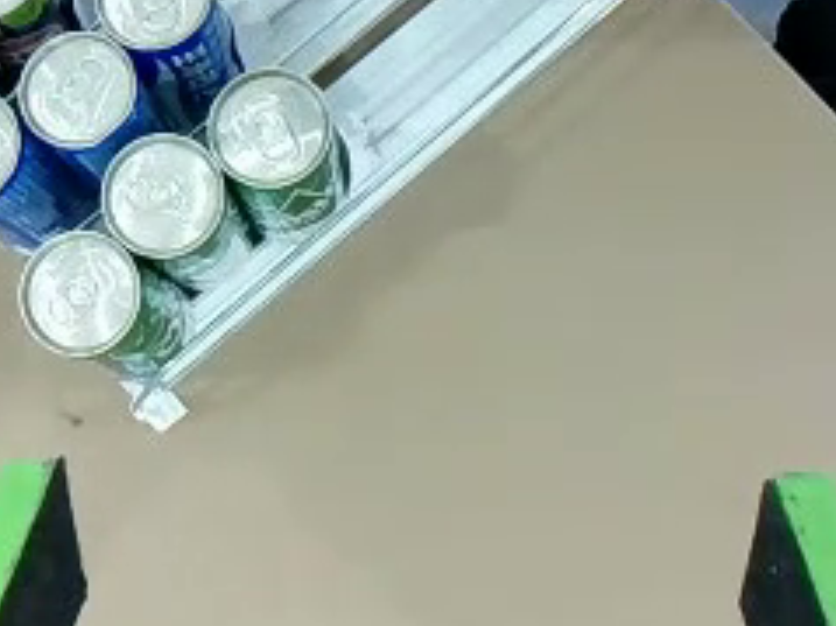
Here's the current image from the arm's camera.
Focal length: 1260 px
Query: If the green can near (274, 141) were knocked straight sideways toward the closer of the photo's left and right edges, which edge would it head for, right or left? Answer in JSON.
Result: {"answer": "left"}
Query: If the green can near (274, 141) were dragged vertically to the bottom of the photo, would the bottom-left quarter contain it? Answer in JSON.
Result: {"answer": "yes"}
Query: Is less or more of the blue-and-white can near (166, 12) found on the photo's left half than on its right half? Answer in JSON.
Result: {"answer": "more"}
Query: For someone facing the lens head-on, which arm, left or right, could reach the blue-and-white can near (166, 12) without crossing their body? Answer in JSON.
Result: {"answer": "right"}
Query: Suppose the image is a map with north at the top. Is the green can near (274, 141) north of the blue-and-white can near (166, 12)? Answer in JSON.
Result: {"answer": "no"}
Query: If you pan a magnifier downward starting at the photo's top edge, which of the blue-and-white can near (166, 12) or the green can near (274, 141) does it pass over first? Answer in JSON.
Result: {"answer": "the blue-and-white can"}
